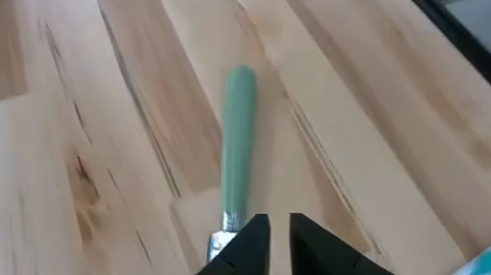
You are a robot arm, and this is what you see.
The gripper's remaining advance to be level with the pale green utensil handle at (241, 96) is nine centimetres.
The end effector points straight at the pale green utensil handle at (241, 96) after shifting two centimetres left and three centimetres up.
